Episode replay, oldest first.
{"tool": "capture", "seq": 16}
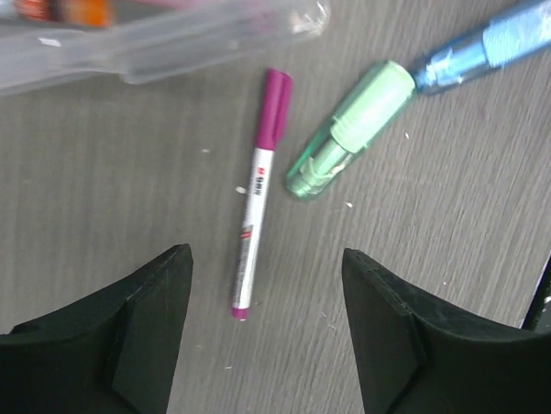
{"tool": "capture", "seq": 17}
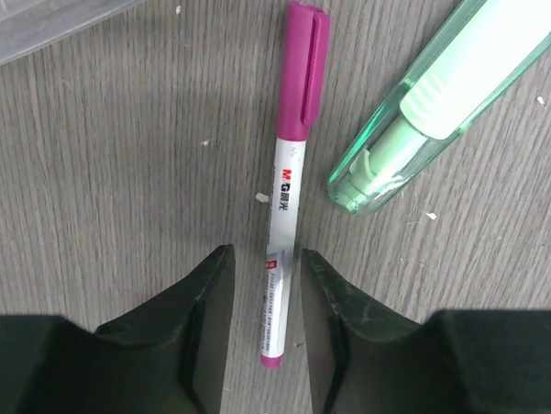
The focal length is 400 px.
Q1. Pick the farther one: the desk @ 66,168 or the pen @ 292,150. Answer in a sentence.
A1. The desk is deeper.

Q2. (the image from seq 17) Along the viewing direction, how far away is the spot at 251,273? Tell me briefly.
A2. Depth: 16.4 cm.

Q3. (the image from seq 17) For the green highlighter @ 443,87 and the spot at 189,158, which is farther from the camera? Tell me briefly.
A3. The spot at 189,158, by depth.

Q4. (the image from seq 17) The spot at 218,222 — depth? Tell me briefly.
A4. About 15.7 cm from the camera.

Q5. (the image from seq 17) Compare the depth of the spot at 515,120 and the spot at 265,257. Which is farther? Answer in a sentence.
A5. The spot at 265,257 is further away.

